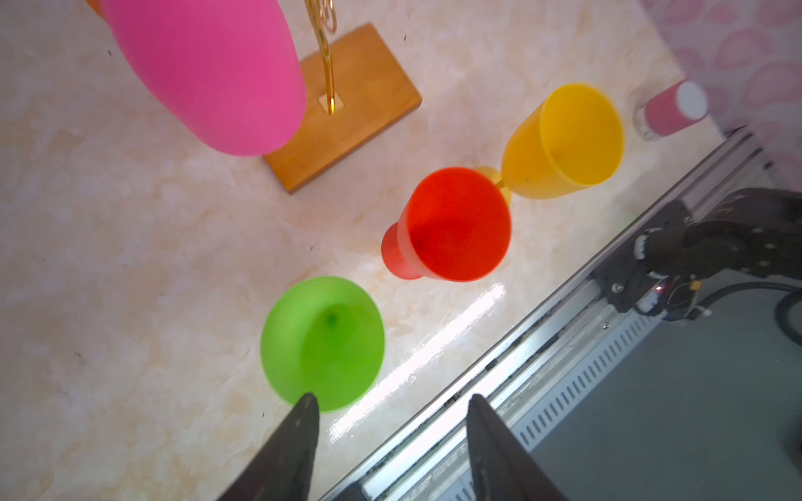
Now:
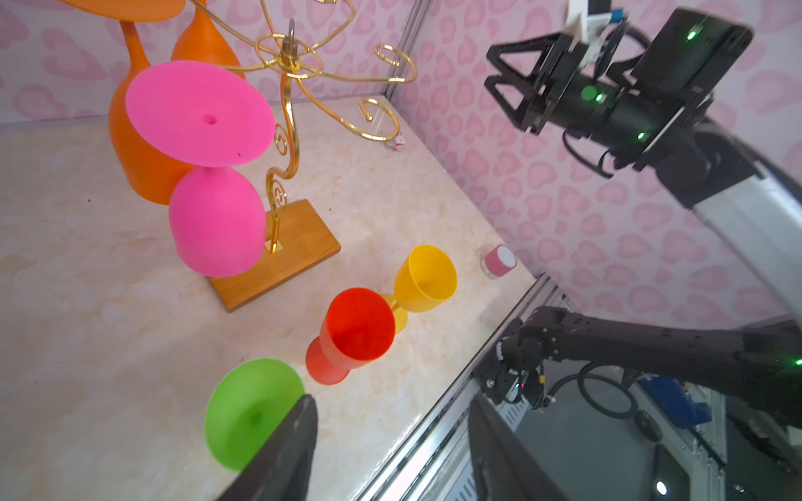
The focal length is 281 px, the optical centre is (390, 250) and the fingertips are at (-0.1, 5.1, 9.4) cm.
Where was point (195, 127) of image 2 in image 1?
out of view
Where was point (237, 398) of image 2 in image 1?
[302, 307]
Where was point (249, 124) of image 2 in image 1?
out of view
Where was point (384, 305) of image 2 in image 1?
[494, 193]
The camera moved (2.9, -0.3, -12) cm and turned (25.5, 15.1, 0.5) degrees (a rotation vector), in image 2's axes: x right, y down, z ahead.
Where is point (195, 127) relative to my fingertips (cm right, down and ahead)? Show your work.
Match in image 1: out of view, so can't triangulate
Estimated depth ≈ 16.7 cm
Right of the camera ≈ -11.6 cm
Down from the camera ≈ -6.9 cm
From the fingertips = (right, down, depth) - fingertips = (-11.6, -6.9, 16.7) - (-0.1, 5.1, 9.4) = (-11.5, -12.0, 7.3) cm
Between the fingers? no
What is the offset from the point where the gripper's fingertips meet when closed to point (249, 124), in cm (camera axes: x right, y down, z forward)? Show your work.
Match in image 1: out of view, so can't triangulate
Estimated depth ≈ 18.3 cm
Right of the camera ≈ -9.2 cm
Down from the camera ≈ -7.7 cm
From the fingertips = (right, down, depth) - fingertips = (-9.2, -7.7, 18.3) - (-0.1, 5.1, 9.4) = (-9.1, -12.8, 8.9) cm
Between the fingers? no
